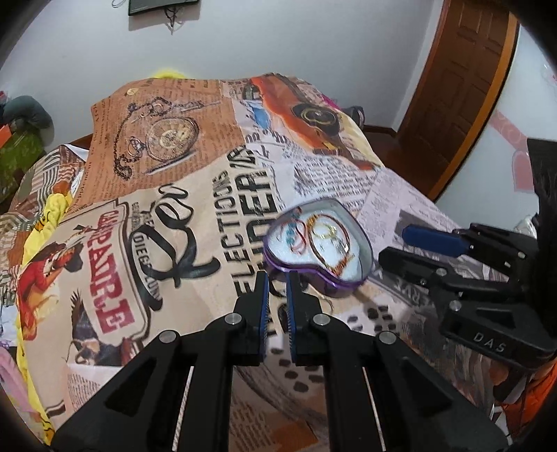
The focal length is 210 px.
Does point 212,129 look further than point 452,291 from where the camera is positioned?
Yes

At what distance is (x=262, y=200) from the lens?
0.244 metres

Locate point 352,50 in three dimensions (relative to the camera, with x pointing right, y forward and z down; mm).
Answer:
(536, 1102, -1268)

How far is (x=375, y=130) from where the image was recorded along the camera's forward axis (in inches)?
72.52

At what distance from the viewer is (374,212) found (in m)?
0.264

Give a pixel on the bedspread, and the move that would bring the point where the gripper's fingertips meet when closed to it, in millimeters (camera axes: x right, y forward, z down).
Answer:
[209,208], offset (-75, 89, -51)

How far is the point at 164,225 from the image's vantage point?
226mm

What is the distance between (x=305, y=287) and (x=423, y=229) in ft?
0.376

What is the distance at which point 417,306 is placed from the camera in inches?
6.99

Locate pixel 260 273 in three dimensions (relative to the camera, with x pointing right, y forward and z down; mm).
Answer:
(-10, 118, 28)

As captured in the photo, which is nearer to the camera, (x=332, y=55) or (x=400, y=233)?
(x=400, y=233)

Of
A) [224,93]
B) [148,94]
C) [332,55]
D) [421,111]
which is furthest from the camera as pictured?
[421,111]

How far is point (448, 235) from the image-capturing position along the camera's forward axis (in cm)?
12.3

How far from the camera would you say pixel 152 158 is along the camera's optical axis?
38.1cm

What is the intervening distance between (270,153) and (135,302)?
12.33 inches

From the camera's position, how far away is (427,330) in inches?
6.00

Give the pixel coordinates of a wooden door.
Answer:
[459, 86]

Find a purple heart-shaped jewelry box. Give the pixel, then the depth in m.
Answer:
[343, 283], 0.164 m

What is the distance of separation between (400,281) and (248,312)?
18.2cm

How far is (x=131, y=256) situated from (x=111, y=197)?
0.785 feet
